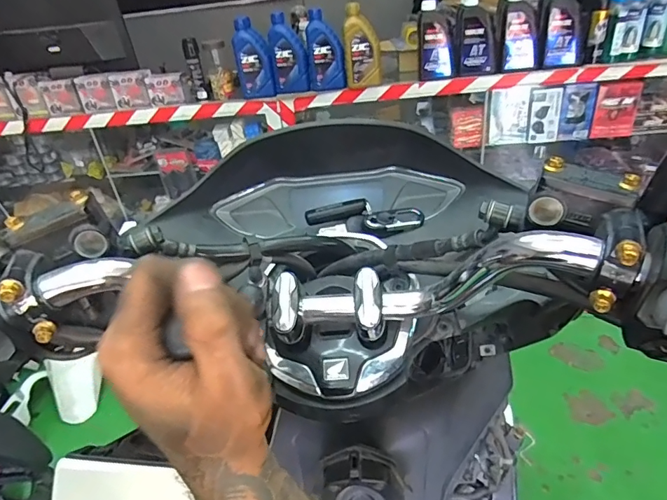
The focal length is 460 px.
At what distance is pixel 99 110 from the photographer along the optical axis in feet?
5.32

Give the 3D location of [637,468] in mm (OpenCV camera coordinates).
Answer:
(905, 651, 1363)

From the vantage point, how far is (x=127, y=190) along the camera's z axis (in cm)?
213.2

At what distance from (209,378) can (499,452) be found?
2.023ft

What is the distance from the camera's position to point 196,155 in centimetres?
168.3

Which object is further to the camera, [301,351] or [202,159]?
[202,159]

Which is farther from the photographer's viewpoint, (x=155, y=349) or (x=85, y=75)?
(x=85, y=75)

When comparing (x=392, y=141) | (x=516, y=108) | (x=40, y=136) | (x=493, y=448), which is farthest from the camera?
(x=40, y=136)

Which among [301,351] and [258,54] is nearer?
[301,351]

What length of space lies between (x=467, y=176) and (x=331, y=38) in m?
1.10

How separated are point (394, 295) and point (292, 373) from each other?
0.342ft

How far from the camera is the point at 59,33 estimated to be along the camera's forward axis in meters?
1.62

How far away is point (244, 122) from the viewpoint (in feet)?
5.21

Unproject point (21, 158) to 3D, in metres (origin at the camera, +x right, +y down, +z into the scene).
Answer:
(-1.181, -0.346, 1.759)

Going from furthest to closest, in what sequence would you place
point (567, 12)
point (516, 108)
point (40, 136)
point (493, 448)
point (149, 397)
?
point (40, 136), point (516, 108), point (567, 12), point (493, 448), point (149, 397)

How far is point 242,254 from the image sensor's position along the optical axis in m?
0.37

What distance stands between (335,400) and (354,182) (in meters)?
0.26

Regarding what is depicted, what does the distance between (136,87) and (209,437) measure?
160.6 cm

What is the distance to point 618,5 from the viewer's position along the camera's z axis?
131.8 centimetres

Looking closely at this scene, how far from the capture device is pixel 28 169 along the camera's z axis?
5.780ft

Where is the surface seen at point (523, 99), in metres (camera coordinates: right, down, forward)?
(0.610, -0.486, 1.474)

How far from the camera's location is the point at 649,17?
1.33m

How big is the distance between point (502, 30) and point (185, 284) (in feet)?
4.80
